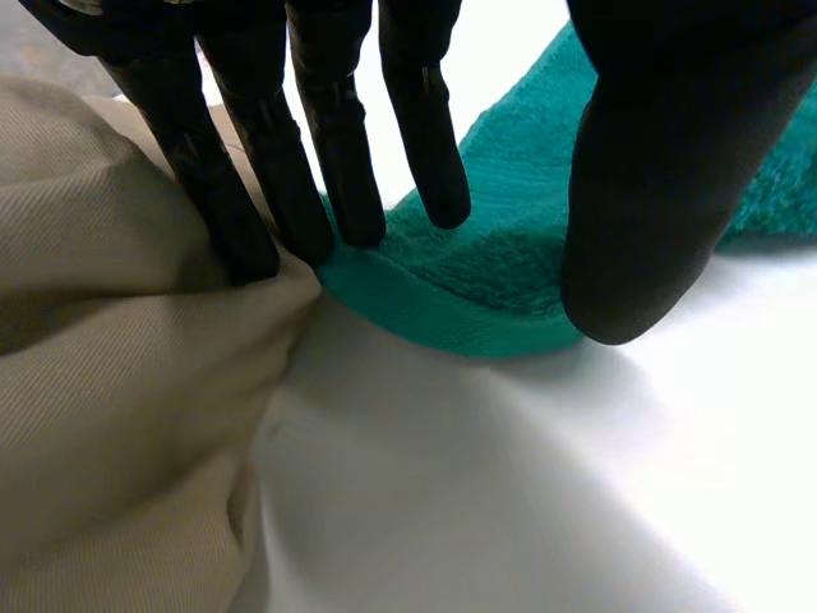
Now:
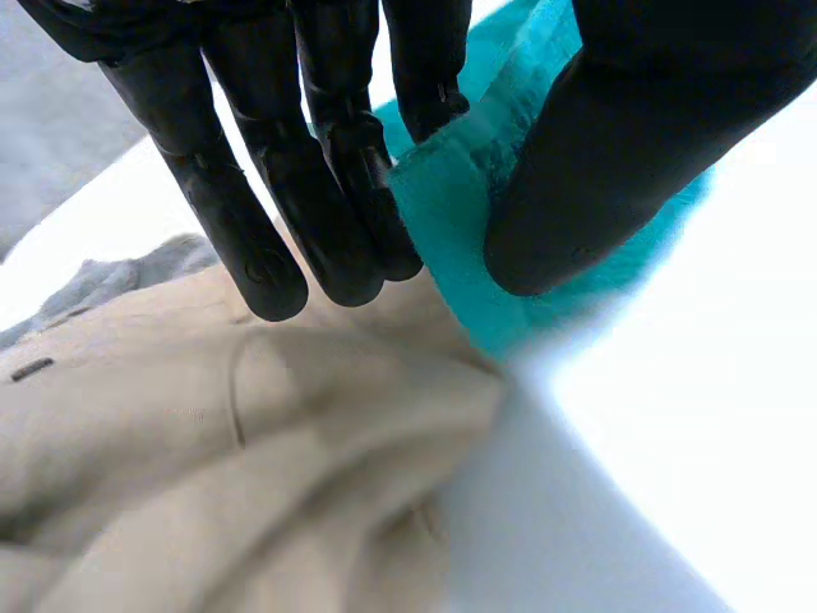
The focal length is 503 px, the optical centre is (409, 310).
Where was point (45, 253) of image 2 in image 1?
out of view
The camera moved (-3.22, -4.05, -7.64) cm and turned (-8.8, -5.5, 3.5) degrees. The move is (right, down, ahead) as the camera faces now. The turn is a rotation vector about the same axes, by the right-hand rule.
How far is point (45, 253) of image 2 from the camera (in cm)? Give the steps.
Same point in image 1: out of view, so can't triangulate
Estimated depth ≈ 63.2 cm
